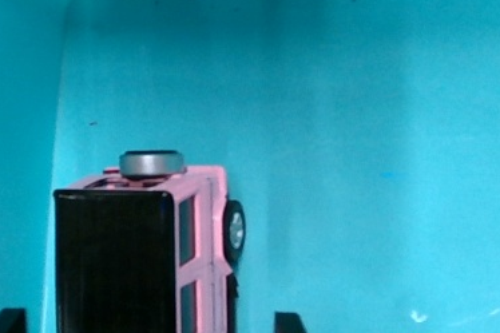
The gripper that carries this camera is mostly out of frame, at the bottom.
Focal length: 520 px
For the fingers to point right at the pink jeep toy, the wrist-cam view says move up.
